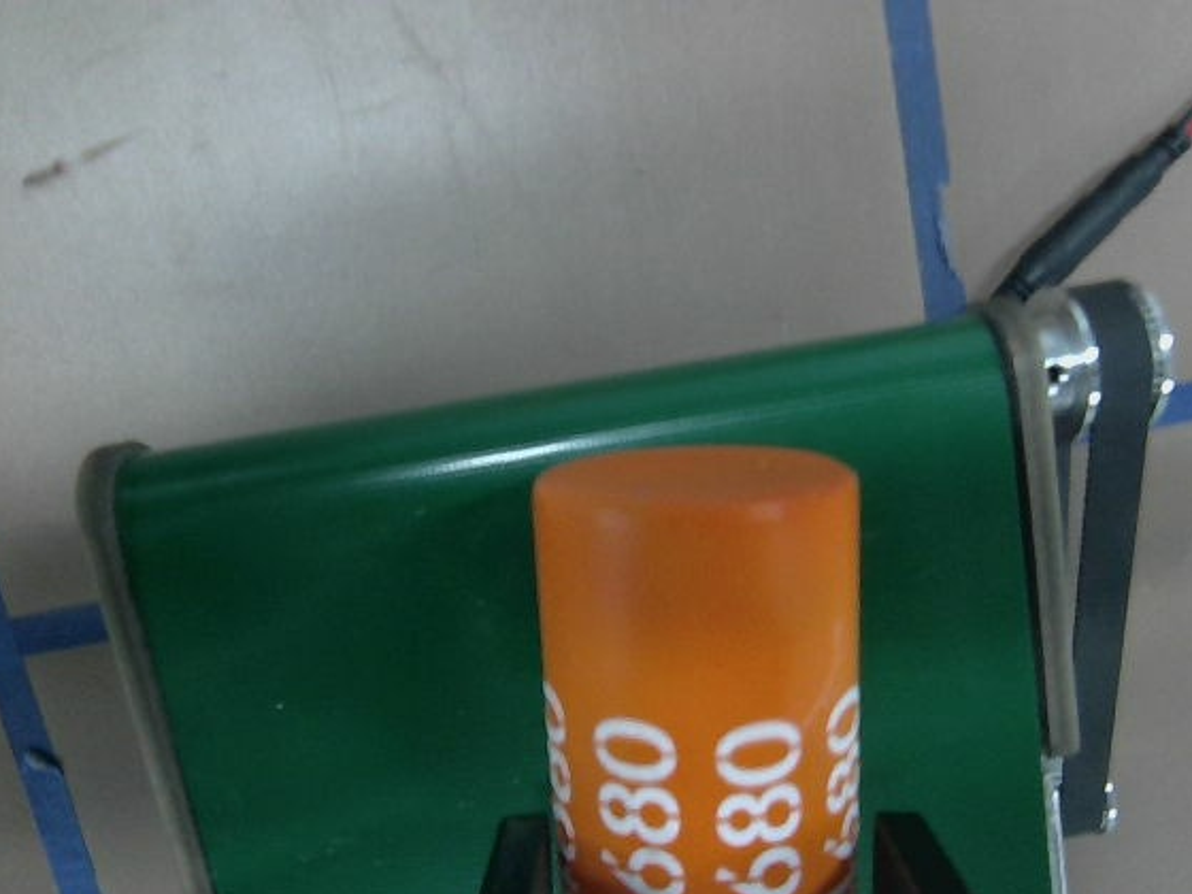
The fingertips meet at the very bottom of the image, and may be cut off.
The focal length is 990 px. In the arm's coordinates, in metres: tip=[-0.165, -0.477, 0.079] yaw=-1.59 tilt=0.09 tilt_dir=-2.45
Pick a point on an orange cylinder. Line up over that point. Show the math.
Orange cylinder: at (694, 565)
Where the gripper would land: (708, 868)
Gap right in the image ≈ -0.005 m
Gap up in the image ≈ 0.059 m
Image right, in the arm's axes = (cos(yaw), sin(yaw)) = (cos(-1.59), sin(-1.59)) = (-0.019, -1.000)
Image up, in the arm's axes = (-sin(yaw), cos(yaw)) = (1.000, -0.019)
Move = gap right × image right + gap up × image up = -0.005 × (-0.019, -1.000) + 0.059 × (1.000, -0.019) = (0.059, 0.004) m
New position = tip + move = (-0.165, -0.477) + (0.059, 0.004) = (-0.106, -0.473) m
Distance to move = √(0.059² + 0.004²) = 0.059 m
Lined up before the move (within 0.02 m)? 0.059 ≥ 0.02, so no
